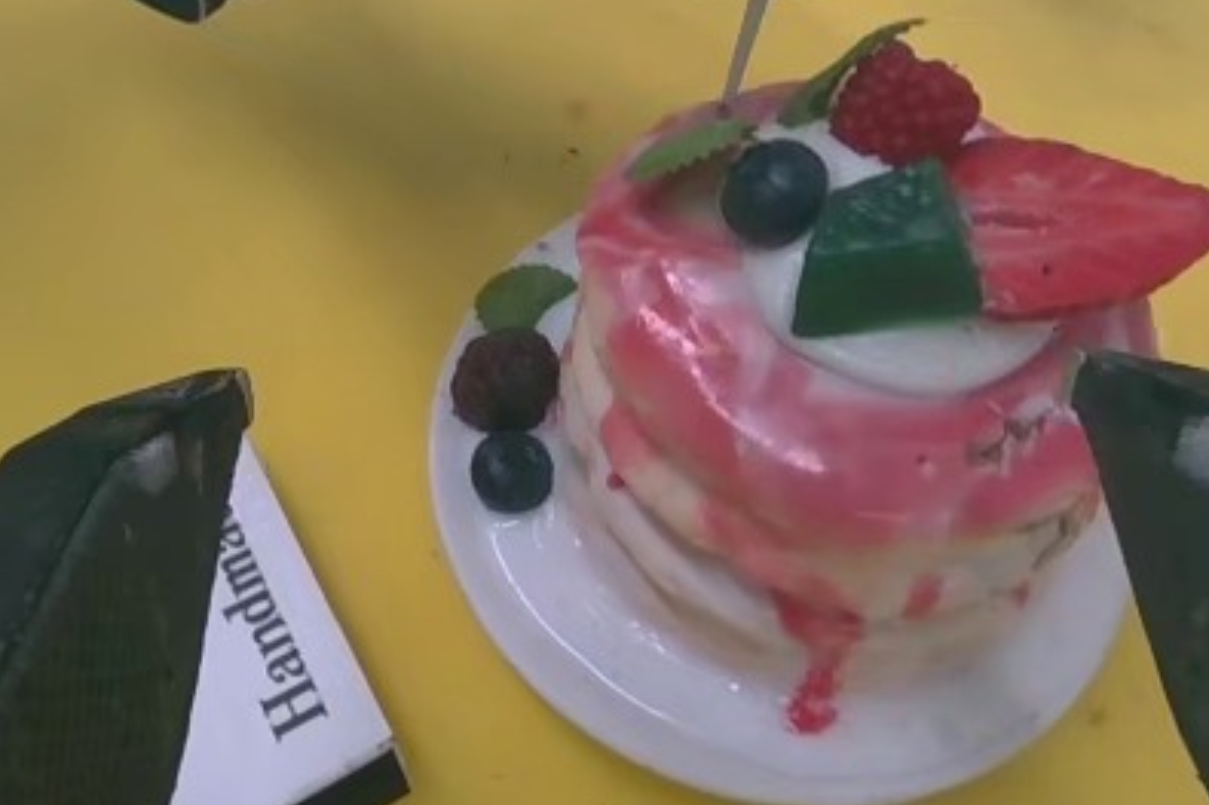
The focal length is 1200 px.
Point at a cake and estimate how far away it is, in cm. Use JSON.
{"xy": [852, 286], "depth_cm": 14.9}
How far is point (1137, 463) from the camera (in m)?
0.089
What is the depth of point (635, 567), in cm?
18.4
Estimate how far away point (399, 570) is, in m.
0.208
